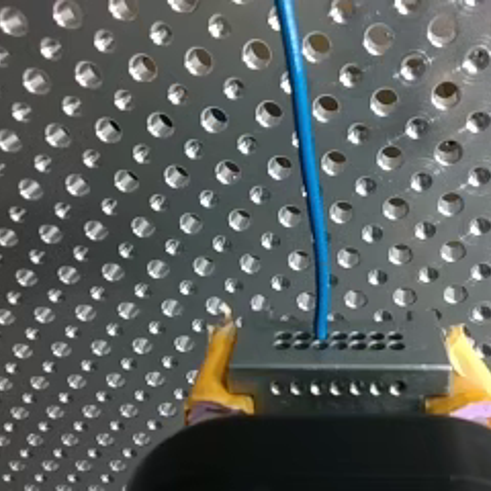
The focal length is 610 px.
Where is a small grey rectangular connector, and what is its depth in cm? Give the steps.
Location: (371, 371)
Opposite edges: (230, 365), (449, 365)
Apparent size = 449 − 230 = 219 px
Real size ≈ 4.3 cm
Distance from the camera = focal length × real size ÷ apparent size = 610 × 4.3 ÷ 219 = 12.0 cm
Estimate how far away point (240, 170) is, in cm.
22.6
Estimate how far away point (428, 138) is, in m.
0.21
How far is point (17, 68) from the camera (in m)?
0.21
